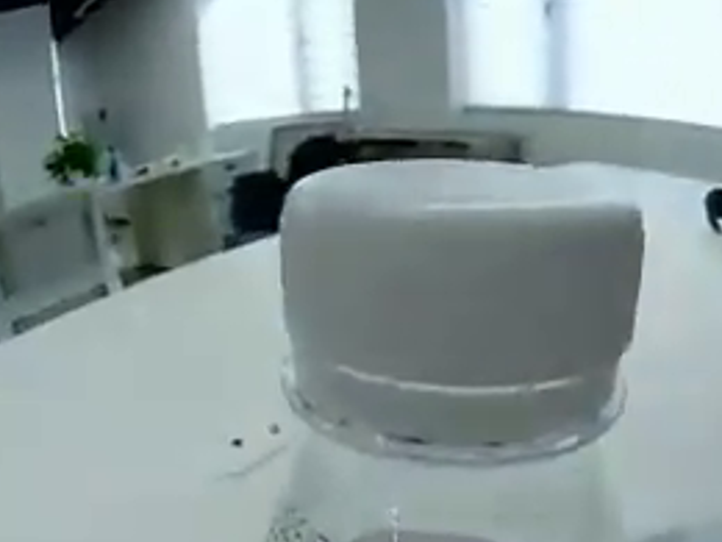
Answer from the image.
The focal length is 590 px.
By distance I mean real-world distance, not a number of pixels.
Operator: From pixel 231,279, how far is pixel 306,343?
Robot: 89 cm
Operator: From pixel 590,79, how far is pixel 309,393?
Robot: 276 cm
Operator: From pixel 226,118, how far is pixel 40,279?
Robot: 274 cm
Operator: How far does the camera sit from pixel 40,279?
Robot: 190 cm
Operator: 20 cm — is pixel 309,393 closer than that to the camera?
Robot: yes
